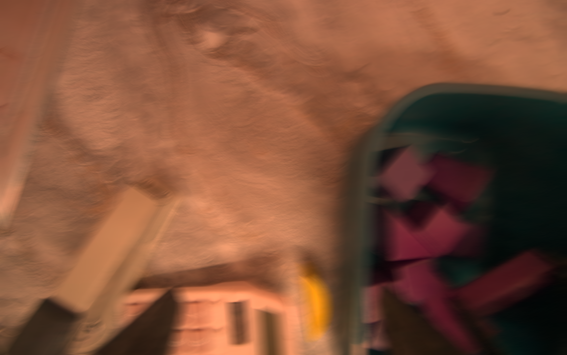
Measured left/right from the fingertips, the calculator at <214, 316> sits 5 centimeters left.
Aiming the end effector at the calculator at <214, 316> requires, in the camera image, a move down.
